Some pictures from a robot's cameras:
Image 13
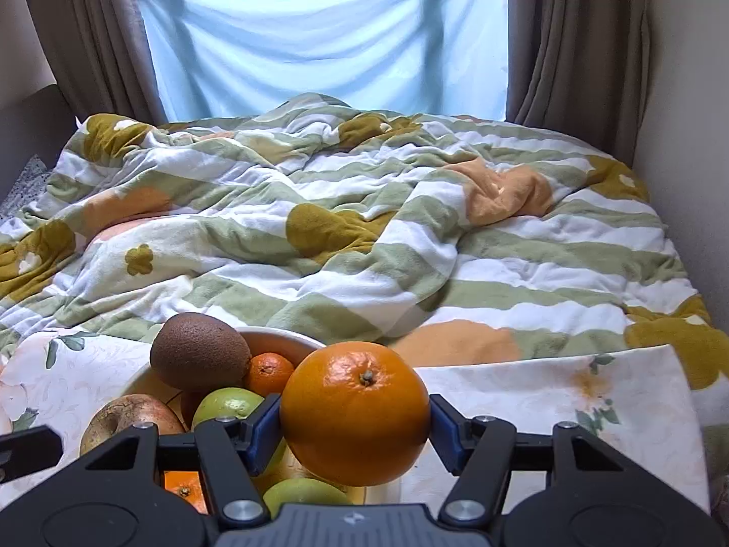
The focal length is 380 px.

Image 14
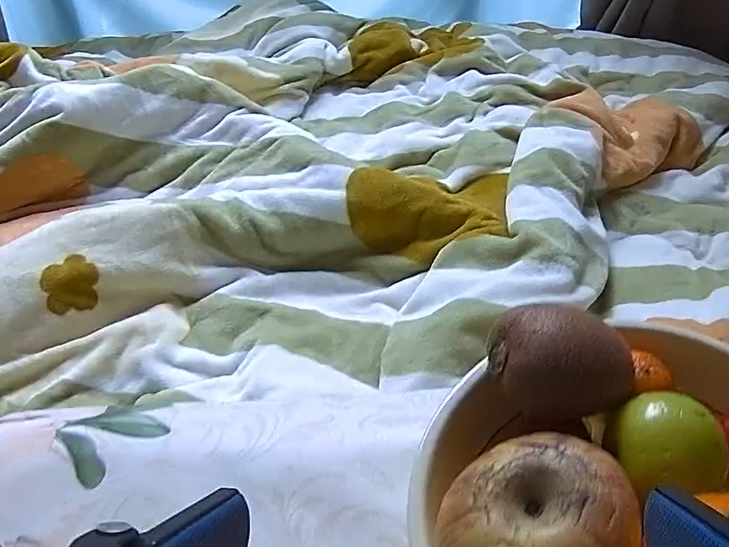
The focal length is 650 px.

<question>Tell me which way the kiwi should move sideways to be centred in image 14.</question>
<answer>Left.</answer>
